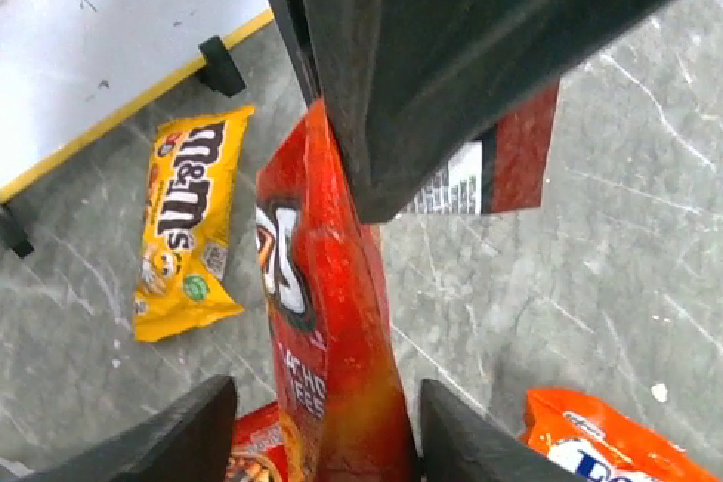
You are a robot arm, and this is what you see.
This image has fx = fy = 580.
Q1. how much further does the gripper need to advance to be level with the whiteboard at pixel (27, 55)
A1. 21.1 centimetres

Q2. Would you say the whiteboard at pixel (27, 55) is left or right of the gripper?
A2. left

